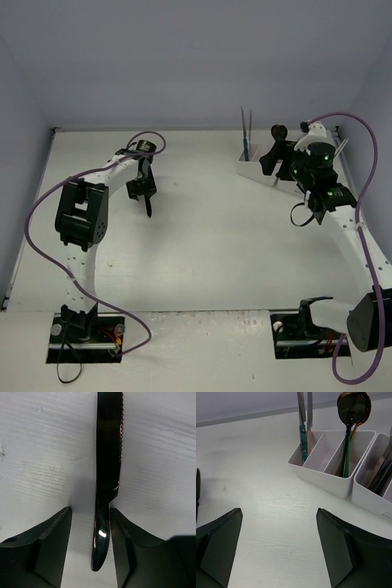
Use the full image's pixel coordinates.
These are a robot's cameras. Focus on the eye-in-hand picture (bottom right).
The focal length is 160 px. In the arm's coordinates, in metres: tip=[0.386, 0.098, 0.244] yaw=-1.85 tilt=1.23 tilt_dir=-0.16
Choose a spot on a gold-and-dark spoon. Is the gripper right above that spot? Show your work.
Gold-and-dark spoon: pixel (353, 404)
Spot straight below the gripper: (314, 534)
Error right in the picture ≈ 0.095 m
Error up in the picture ≈ 0.171 m
Picture right, in the arm's axes = (cos(yaw), sin(yaw)) = (cos(-1.85), sin(-1.85)) = (-0.276, -0.961)
Picture up, in the arm's axes = (-sin(yaw), cos(yaw)) = (0.961, -0.276)
Move = error right × picture right + error up × picture up = 0.095 × (-0.276, -0.961) + 0.171 × (0.961, -0.276) = (0.138, -0.138) m
Target = tip + move = (0.386, 0.098) + (0.138, -0.138) = (0.524, -0.040) m
Length of the move = √(0.138² + (-0.138)²) = 0.195 m
Lined up (within 0.02 m)? 0.195 ≥ 0.02, so no
